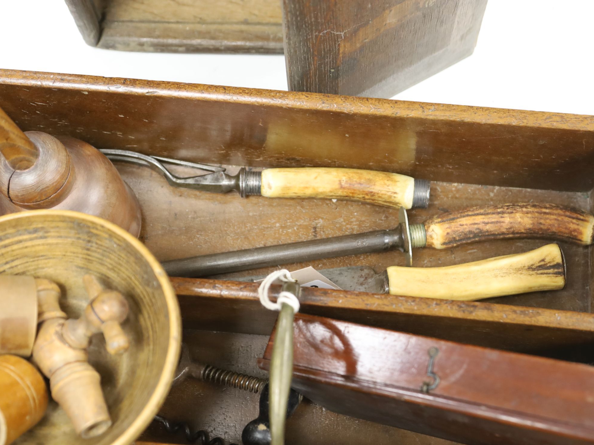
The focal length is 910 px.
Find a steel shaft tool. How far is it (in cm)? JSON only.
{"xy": [408, 240], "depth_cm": 57.0}
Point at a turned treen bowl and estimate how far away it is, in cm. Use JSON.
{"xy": [64, 267], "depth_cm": 48.4}
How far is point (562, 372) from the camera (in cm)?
44.6
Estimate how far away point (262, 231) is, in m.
0.596
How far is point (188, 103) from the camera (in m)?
0.542
